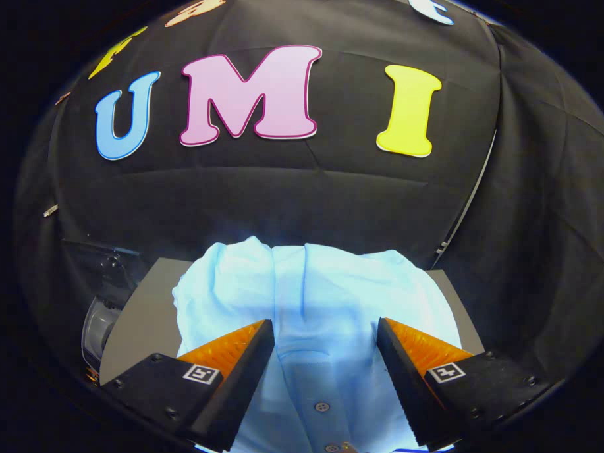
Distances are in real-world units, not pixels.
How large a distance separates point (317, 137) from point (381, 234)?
0.367m

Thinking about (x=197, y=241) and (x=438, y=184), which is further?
(x=197, y=241)

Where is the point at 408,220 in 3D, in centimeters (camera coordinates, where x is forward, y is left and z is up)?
(58.3, -31.1, 2.1)

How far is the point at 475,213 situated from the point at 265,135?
0.651m

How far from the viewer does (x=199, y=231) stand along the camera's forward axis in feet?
1.985

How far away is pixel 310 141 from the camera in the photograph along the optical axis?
47.0cm

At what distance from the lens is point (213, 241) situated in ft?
2.052

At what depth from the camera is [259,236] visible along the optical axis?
61.5 cm

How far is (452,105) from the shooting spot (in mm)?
374

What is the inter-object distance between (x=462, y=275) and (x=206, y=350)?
774 millimetres

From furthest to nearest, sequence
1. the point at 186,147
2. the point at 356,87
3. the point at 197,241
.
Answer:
the point at 197,241
the point at 186,147
the point at 356,87

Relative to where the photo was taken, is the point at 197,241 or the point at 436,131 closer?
the point at 436,131

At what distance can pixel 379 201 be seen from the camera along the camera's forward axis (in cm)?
55.2

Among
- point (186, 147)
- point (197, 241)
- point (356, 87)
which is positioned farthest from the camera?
point (197, 241)

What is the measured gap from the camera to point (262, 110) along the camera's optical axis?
16.77 inches

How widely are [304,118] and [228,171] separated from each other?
0.237 metres

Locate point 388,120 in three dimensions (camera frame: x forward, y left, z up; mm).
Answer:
(427, -196, 296)

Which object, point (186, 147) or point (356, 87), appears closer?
point (356, 87)

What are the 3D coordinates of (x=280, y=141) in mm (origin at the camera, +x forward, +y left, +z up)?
(471, 54, 227)

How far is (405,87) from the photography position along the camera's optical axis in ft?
1.212

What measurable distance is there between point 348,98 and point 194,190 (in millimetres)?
469

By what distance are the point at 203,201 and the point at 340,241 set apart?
0.415 metres

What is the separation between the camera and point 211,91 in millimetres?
386
